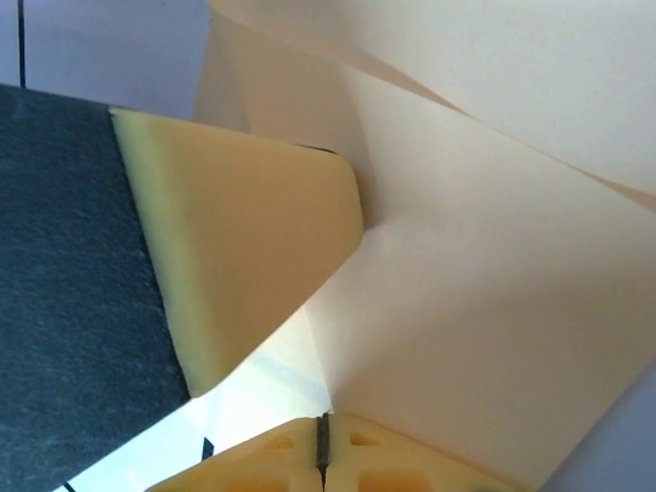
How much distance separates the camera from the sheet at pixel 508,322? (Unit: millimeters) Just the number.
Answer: 74
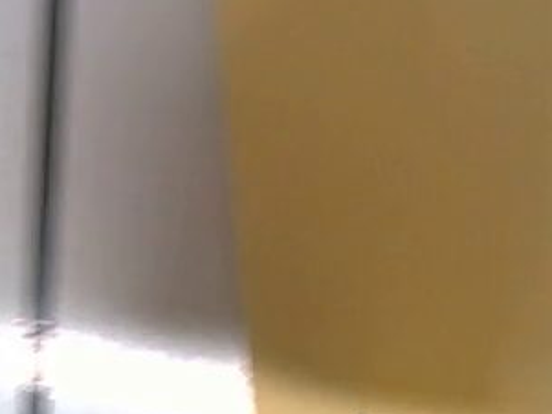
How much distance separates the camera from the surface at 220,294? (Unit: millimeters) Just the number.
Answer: 116
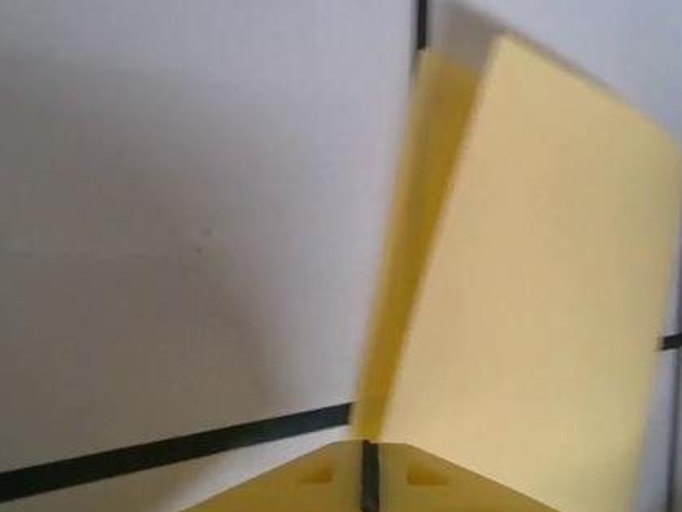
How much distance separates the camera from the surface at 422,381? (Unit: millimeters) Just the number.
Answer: 123
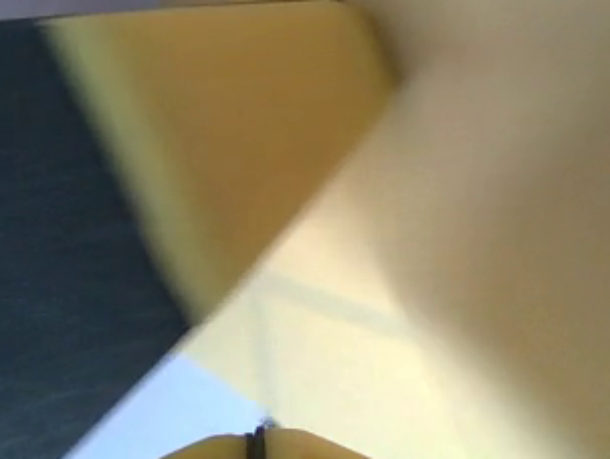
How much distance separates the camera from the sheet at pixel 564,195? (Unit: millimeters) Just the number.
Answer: 95
